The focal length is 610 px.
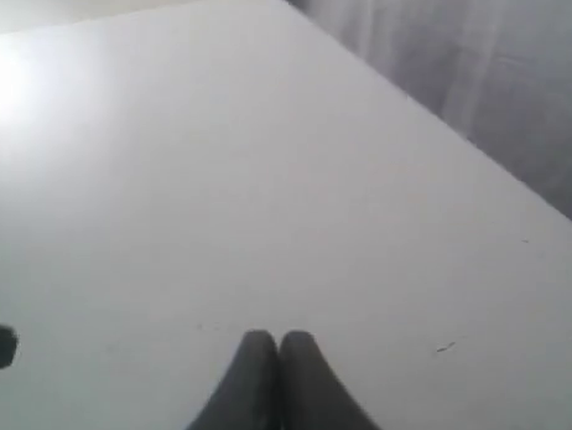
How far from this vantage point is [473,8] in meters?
0.865

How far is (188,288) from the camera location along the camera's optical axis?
0.573 meters

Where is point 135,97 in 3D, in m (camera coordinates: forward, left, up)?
(0.779, 0.193, 0.151)

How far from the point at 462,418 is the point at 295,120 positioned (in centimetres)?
41.8

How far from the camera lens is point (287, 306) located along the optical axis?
1.875 feet

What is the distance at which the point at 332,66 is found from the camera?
891 millimetres

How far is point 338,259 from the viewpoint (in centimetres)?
62.0

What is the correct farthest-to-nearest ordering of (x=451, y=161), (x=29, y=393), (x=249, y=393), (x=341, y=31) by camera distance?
(x=341, y=31) > (x=451, y=161) > (x=29, y=393) > (x=249, y=393)

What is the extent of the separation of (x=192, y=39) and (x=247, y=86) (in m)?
0.141

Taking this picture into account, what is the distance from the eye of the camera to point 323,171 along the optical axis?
28.21 inches

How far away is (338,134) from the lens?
77.2 centimetres

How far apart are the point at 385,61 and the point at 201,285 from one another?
633 millimetres

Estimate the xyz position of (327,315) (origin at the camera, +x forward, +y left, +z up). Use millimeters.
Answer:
(570, -39, -94)

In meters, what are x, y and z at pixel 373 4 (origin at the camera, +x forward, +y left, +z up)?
(1.040, -0.147, 0.355)

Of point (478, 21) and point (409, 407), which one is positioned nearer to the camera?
point (409, 407)

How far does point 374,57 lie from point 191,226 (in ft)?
1.930

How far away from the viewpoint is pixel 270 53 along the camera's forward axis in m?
0.898

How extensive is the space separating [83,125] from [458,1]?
0.550 meters

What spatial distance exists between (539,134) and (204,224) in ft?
1.589

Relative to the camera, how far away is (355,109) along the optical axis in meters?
0.817

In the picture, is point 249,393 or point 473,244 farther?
point 473,244

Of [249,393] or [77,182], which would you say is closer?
[249,393]

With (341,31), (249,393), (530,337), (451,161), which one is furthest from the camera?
(341,31)
